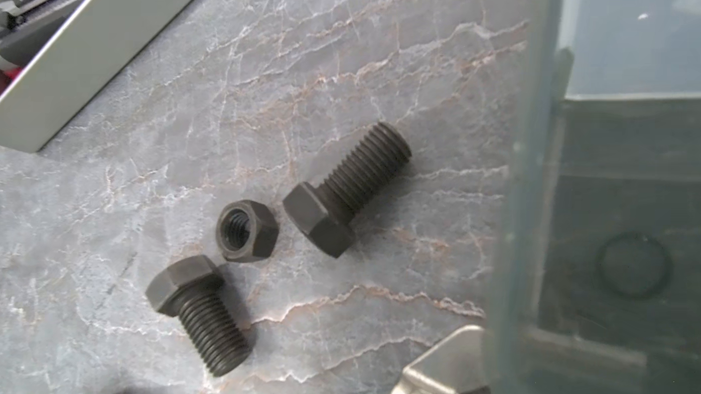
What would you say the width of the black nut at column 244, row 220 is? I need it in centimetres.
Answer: 2.4cm
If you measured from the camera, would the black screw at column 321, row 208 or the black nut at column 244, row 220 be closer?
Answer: The black screw
